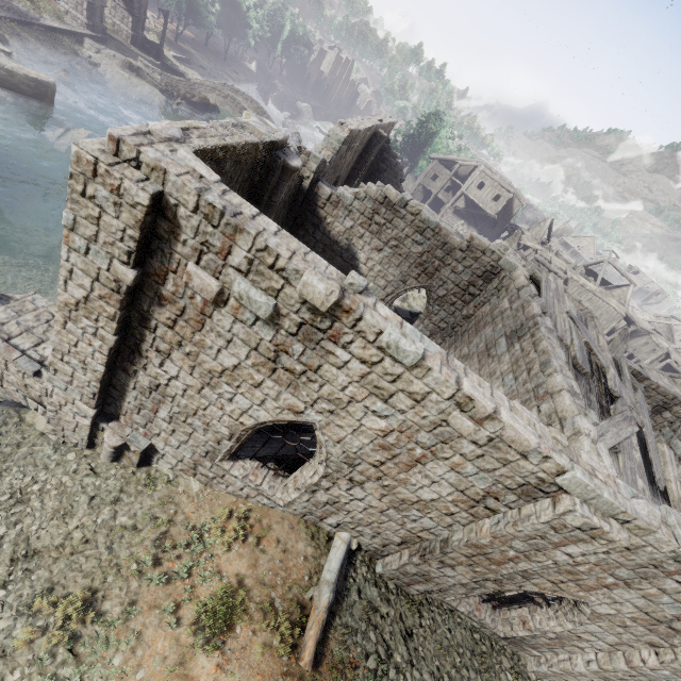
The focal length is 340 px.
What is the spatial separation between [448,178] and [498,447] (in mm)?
43330

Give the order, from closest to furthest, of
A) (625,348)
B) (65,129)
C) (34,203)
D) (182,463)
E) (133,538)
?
1. (133,538)
2. (182,463)
3. (625,348)
4. (34,203)
5. (65,129)

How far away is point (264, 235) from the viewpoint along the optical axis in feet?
17.2

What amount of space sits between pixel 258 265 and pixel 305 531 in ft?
23.2

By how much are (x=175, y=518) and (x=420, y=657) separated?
693cm

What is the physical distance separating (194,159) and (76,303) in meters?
3.70

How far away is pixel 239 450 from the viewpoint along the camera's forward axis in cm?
880

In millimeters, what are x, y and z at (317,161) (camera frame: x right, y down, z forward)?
(-879, -6891, 13086)

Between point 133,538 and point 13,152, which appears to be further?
point 13,152

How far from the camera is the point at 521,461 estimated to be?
19.4 feet

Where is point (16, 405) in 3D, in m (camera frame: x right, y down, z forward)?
(-9.72, 1.96, 10.21)

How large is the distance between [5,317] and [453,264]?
1487 centimetres

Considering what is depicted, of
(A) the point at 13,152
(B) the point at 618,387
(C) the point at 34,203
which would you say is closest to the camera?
(B) the point at 618,387

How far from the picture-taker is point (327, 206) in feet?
46.8

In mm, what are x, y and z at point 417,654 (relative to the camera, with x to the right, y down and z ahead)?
(1866, 7604, 8234)

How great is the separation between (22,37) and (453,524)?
43301 millimetres

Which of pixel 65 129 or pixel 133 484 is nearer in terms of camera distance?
pixel 133 484

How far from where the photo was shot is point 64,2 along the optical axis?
31.9m

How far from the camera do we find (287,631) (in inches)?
274

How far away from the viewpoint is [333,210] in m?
14.3

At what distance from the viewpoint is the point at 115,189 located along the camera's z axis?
502cm

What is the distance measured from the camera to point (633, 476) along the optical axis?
9.60m

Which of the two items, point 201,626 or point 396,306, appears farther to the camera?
point 396,306
